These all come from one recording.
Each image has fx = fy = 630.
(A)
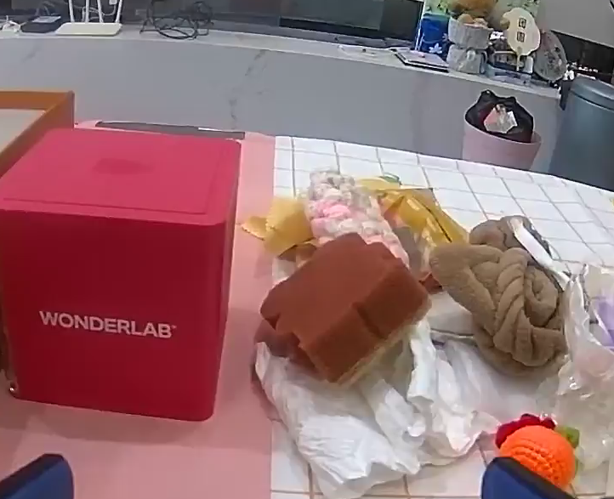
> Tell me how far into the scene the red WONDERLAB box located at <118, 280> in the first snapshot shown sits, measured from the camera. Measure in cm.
27.8
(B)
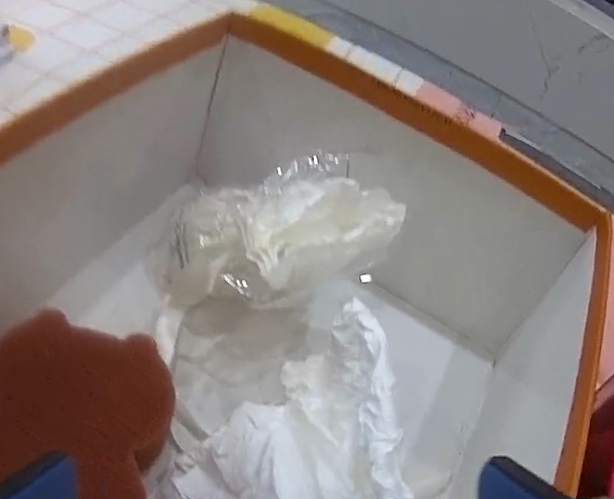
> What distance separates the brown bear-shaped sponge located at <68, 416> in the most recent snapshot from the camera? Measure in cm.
21.0
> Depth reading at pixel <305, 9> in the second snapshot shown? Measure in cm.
161.9
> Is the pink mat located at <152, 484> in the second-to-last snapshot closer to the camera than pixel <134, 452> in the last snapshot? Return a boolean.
false
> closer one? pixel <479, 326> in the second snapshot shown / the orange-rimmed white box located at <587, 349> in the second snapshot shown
orange-rimmed white box located at <587, 349> in the second snapshot shown
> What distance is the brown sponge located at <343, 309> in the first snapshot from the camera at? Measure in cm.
29.6
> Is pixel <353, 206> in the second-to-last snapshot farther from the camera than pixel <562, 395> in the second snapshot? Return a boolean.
true
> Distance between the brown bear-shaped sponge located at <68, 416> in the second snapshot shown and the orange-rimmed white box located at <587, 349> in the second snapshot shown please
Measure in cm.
18.3
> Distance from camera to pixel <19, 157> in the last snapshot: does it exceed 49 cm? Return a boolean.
false
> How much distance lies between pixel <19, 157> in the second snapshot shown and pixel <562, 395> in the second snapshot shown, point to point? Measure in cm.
20.3
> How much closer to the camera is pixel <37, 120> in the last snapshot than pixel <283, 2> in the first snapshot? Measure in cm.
170.4
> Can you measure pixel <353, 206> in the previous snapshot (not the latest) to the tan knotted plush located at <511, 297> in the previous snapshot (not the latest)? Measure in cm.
12.4
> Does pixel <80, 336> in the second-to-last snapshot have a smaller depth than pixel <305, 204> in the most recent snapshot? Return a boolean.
false
